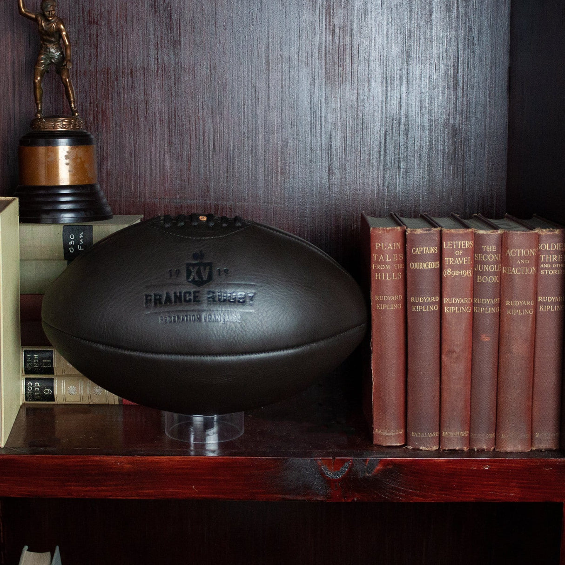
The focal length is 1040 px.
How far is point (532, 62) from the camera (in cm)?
103.2
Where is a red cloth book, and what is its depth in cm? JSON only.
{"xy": [386, 329], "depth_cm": 93.0}
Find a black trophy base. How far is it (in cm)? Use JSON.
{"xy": [62, 203], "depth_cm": 102.6}
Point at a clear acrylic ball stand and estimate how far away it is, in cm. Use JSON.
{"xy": [204, 427], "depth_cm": 96.2}
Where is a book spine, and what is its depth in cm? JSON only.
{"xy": [517, 340], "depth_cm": 92.1}
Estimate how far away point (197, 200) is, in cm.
114.4
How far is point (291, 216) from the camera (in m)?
1.150
